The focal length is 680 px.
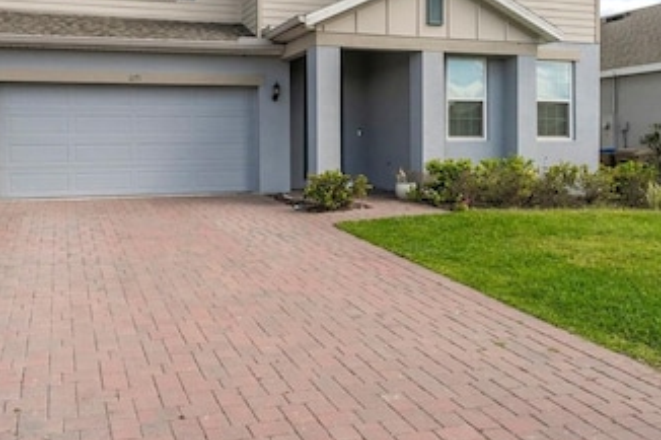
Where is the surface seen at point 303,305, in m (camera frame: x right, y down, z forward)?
(-0.28, 0.78, 6.47)

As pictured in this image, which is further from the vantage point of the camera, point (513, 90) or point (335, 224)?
point (513, 90)

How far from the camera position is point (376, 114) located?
1521 cm

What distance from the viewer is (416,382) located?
472 centimetres

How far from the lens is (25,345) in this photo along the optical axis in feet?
16.7

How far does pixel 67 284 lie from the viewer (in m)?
6.88

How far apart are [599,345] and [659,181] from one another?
43.4ft

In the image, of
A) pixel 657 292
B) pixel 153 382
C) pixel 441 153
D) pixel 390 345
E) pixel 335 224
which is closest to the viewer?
pixel 153 382

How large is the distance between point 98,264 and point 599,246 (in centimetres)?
614

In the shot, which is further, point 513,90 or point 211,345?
point 513,90

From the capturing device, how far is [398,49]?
1289 centimetres

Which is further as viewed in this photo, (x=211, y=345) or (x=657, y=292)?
(x=657, y=292)

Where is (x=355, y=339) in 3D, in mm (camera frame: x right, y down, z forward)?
(179, 932, 5550)

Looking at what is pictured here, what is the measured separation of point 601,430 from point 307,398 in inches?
65.4

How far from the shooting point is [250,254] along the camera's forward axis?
27.9ft

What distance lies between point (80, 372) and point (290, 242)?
489 centimetres

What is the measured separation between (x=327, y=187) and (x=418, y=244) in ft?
9.87

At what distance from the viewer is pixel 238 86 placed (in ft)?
45.3

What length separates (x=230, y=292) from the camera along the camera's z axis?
677 centimetres

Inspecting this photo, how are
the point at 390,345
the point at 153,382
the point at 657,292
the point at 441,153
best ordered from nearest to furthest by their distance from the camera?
the point at 153,382
the point at 390,345
the point at 657,292
the point at 441,153

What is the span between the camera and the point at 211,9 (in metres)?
14.5

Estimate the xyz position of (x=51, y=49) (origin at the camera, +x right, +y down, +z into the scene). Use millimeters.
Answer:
(-5321, -3234, 12156)

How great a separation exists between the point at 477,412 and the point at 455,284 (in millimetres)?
3206
